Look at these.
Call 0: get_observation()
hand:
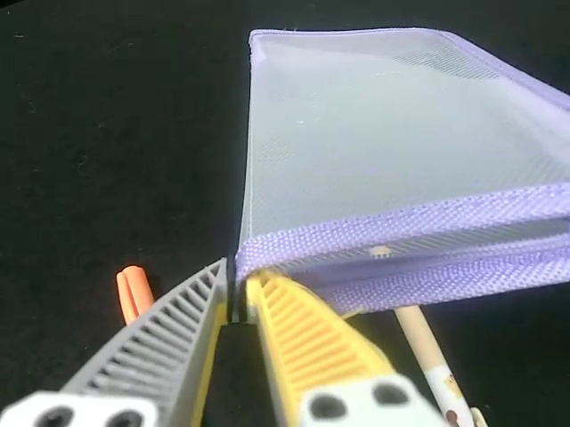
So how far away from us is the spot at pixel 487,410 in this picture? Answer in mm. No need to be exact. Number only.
174
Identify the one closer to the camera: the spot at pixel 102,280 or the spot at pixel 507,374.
spot at pixel 507,374
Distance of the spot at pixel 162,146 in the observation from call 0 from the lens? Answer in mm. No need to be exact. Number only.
296
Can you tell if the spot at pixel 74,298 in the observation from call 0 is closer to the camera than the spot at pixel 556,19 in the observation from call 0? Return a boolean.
True
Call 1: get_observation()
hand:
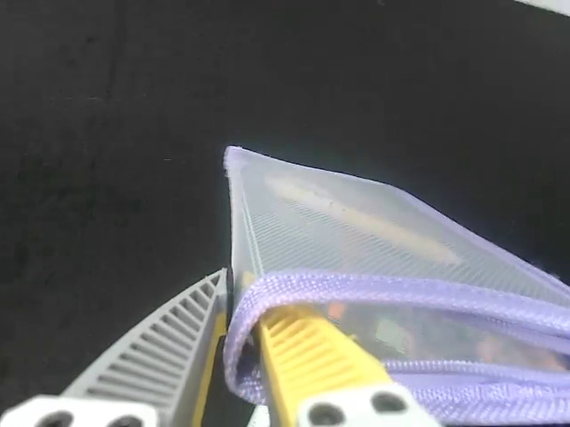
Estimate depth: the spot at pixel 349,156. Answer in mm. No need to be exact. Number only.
338
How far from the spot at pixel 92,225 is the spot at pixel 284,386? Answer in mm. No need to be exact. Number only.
261
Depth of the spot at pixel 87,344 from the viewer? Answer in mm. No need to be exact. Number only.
276
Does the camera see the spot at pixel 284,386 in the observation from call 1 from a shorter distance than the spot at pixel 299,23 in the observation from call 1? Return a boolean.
True
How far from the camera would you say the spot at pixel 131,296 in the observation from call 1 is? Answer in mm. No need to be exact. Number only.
289
